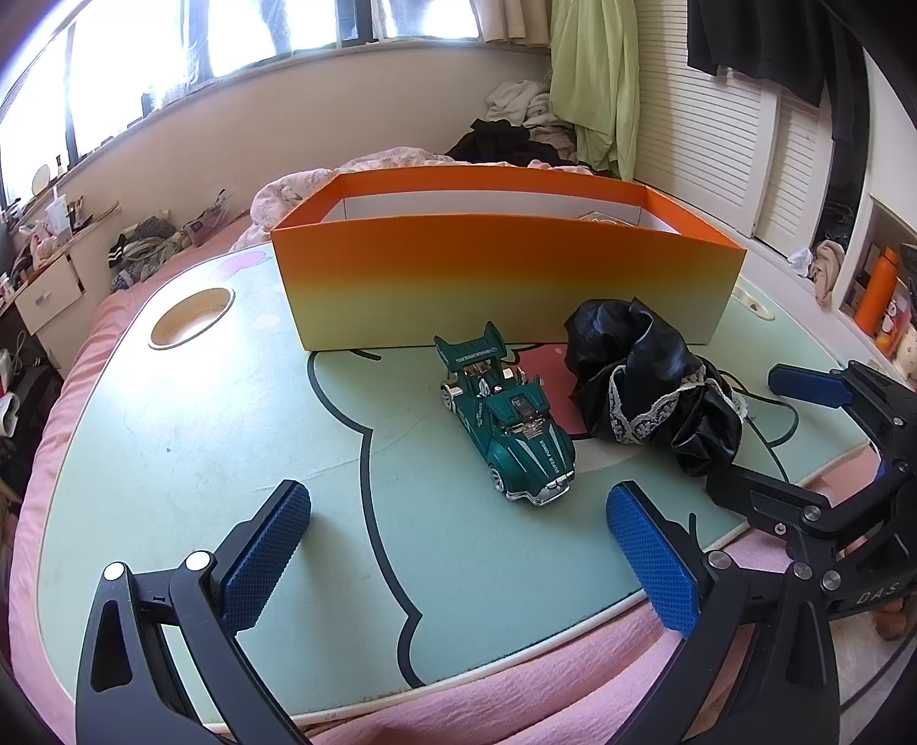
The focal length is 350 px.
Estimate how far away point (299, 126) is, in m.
0.90
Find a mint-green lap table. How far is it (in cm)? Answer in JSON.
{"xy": [171, 435], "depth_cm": 13.5}
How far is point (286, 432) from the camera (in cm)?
13.9
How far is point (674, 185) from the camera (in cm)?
80.9
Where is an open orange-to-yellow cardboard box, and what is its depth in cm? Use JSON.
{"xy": [505, 281], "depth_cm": 14.7}
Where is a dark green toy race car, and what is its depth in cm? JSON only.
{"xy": [508, 421], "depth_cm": 11.1}
